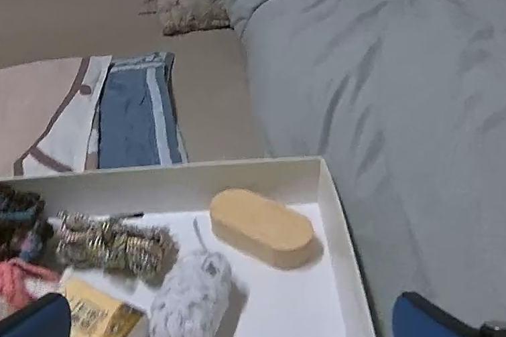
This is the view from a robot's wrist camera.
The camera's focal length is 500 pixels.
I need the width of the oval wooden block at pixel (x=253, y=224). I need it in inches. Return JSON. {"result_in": 2}
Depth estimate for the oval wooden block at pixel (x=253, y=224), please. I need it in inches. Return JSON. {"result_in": 16}
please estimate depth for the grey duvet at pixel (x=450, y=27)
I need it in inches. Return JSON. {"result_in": 15}
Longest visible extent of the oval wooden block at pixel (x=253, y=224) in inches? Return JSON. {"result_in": 4}
